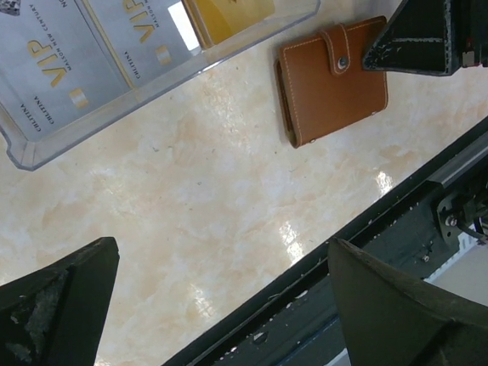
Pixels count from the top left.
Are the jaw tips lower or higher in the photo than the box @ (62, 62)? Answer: lower
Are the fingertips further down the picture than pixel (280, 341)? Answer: no
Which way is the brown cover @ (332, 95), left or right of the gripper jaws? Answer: right
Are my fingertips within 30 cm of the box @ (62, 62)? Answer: yes
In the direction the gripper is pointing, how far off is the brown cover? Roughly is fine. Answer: approx. 18 cm
